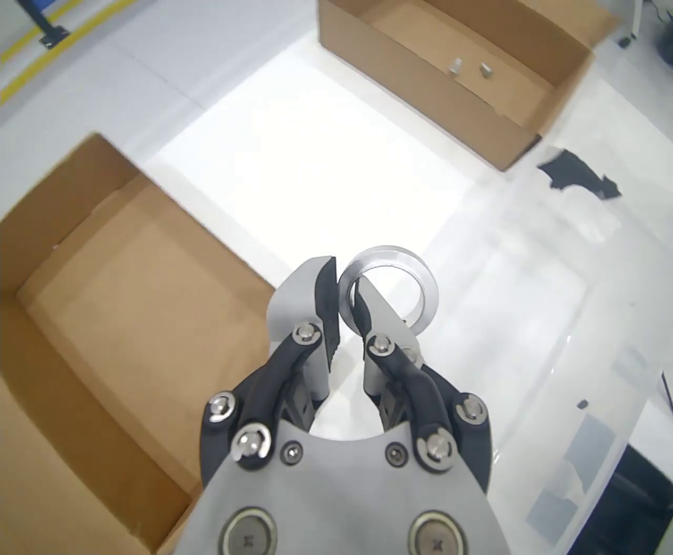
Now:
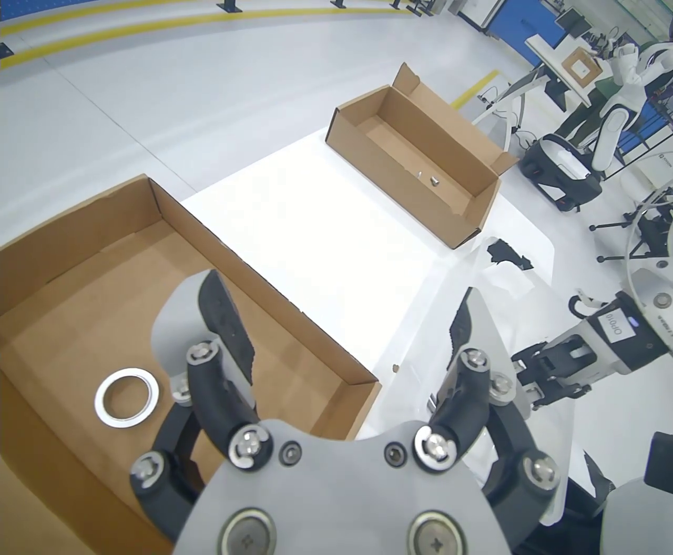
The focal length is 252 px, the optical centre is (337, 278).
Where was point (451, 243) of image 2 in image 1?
[500, 162]
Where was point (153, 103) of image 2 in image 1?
[196, 46]
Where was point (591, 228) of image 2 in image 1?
out of view
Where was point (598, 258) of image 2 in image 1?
out of view
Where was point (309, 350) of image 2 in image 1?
hidden
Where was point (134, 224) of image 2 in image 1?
[111, 182]
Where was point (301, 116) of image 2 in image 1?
hidden
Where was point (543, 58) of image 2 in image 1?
out of view
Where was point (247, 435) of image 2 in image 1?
on the gripper
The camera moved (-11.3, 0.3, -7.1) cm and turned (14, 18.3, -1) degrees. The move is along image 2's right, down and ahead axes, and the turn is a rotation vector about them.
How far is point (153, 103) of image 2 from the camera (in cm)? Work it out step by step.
Same point in image 1: (196, 46)
Lens distortion: too large to triangulate
Depth ≈ 113.4 cm
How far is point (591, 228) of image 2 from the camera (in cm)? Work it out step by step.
Same point in image 1: out of view, so can't triangulate
Depth ≈ 227.1 cm
